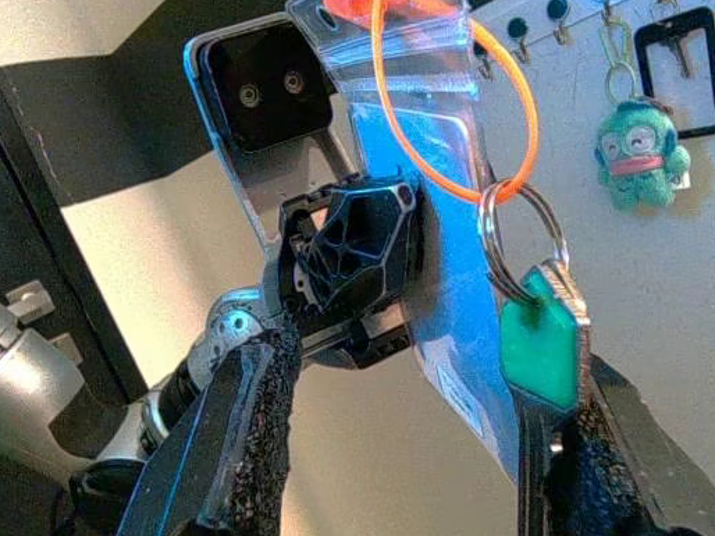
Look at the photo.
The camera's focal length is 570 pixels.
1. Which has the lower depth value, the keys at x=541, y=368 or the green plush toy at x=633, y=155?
keys
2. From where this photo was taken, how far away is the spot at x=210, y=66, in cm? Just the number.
20
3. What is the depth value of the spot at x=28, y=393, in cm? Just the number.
32
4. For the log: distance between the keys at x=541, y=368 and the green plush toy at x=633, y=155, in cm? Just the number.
47
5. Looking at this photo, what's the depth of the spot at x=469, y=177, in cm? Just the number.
9
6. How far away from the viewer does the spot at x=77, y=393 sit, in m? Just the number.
0.34
